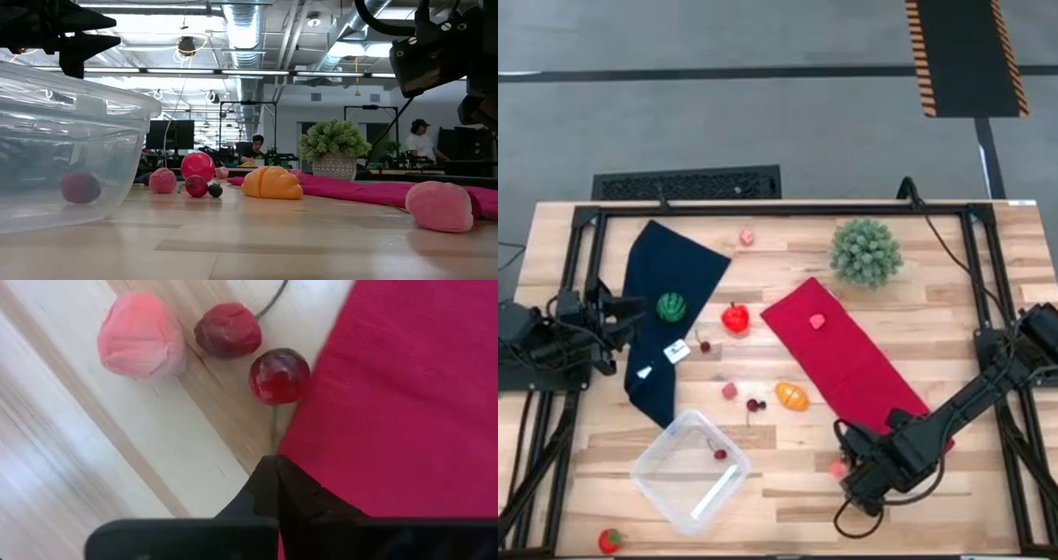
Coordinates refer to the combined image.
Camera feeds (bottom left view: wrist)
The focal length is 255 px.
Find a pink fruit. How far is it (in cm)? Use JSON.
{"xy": [141, 336], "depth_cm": 7.9}
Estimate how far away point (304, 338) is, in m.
0.097
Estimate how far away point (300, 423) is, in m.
0.106
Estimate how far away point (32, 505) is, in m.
0.122
